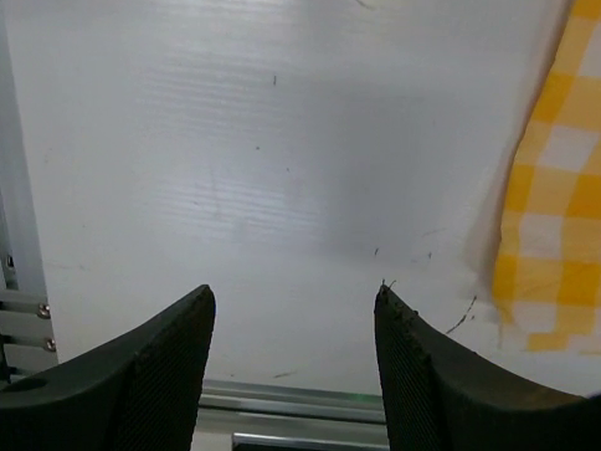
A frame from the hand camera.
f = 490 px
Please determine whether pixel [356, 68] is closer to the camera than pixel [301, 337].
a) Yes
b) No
a
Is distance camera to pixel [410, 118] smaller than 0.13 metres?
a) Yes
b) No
b
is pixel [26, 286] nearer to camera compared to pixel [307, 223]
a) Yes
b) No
b
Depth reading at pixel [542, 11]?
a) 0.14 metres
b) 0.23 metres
b
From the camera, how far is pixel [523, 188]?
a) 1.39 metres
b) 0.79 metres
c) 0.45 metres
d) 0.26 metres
d
